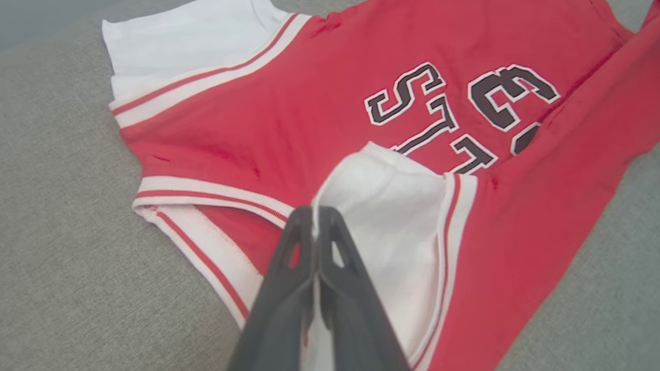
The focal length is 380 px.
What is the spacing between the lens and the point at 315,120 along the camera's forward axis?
0.781 ft

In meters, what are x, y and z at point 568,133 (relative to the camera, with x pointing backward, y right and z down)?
(-0.255, 0.157, -0.034)

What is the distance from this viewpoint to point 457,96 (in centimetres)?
26.4

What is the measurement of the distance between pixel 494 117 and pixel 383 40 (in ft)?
0.31

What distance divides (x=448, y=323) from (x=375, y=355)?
141 millimetres

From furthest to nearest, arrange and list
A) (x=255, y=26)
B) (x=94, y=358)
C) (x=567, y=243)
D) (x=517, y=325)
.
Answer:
(x=255, y=26) → (x=567, y=243) → (x=517, y=325) → (x=94, y=358)

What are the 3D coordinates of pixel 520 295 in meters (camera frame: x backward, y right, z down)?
(-0.214, 0.102, 0.059)

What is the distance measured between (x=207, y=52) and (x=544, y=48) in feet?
0.88

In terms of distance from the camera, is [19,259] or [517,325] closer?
[19,259]

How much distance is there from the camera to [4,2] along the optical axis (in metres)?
0.43

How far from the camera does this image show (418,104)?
0.834ft

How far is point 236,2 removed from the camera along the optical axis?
28.4cm

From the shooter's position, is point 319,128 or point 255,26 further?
point 255,26

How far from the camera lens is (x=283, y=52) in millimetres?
261

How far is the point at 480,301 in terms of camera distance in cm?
20.5

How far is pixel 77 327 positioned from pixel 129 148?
9.8cm

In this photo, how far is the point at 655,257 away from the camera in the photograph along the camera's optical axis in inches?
9.78

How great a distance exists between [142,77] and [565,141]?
10.68 inches

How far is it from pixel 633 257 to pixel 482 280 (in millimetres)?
114

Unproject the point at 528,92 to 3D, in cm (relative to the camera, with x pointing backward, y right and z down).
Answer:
(-27.7, 14.3, -6.7)

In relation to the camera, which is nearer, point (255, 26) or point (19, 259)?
point (19, 259)

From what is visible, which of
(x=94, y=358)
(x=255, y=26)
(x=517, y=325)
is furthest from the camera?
(x=255, y=26)

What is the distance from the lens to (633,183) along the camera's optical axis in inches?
10.61
